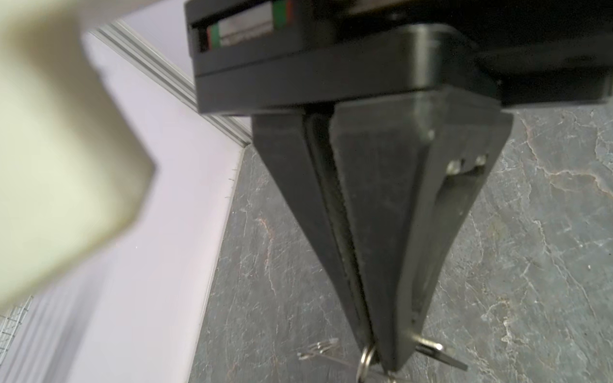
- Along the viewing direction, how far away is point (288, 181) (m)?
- 0.085 m
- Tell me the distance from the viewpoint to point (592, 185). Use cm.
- 28.5 cm
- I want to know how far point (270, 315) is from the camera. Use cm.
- 49.4 cm
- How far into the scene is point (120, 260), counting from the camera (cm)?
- 58.9 cm
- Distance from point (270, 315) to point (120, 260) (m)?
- 0.290 m
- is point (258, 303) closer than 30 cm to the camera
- no
